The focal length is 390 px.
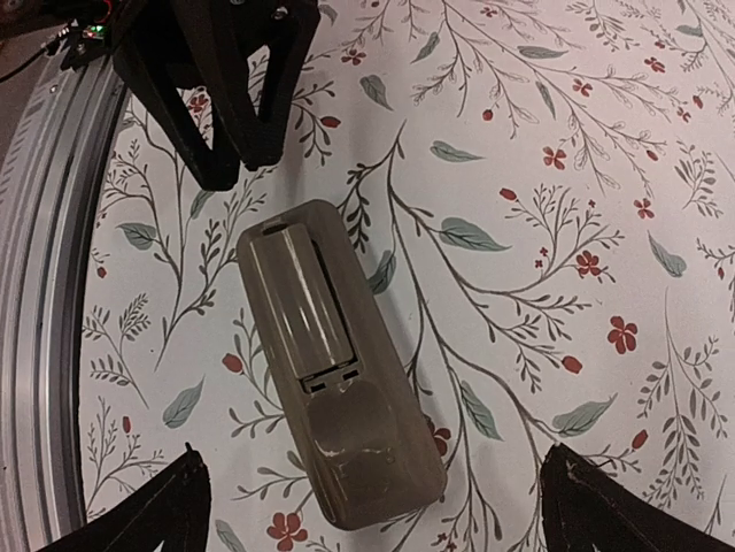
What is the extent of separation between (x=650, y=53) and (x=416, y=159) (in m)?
0.204

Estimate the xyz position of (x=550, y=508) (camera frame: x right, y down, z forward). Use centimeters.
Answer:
(4.8, 6.3, 8.4)

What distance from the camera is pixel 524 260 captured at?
16.4cm

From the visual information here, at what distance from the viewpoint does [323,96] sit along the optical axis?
8.16 inches

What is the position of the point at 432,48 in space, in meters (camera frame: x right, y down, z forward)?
(0.039, -0.137, 0.212)

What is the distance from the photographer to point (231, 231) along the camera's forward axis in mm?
186

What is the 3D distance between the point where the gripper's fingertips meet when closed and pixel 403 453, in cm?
3.6

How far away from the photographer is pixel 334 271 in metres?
0.150

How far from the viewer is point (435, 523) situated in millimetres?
134

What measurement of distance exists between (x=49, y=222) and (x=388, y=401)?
10.03 inches

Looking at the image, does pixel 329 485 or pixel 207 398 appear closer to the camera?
pixel 329 485

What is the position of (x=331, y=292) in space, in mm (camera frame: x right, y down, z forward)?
(-14, 8, 149)

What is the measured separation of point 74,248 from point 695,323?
1.174ft

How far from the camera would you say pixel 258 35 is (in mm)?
134

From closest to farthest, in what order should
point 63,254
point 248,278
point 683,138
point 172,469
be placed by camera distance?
point 172,469 < point 248,278 < point 683,138 < point 63,254

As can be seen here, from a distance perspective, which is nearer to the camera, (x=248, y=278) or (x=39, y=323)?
(x=248, y=278)

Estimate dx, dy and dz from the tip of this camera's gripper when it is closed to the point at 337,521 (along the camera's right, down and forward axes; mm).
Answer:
(-13, 38, 29)

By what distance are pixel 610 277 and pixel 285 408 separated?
5.94 inches

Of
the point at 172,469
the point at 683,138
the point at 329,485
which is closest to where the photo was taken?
the point at 172,469

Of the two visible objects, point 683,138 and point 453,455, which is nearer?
point 453,455

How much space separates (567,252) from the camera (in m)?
0.163

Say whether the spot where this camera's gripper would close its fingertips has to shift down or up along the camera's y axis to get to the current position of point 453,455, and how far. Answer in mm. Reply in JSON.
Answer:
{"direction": "down", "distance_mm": 20}

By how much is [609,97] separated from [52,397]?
377mm

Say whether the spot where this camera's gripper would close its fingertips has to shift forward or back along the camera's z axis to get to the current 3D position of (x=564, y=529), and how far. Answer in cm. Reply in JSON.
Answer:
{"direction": "back", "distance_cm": 1.7}

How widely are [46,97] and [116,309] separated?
0.272 meters

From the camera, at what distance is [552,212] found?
6.67 inches

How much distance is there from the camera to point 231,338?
0.551 feet
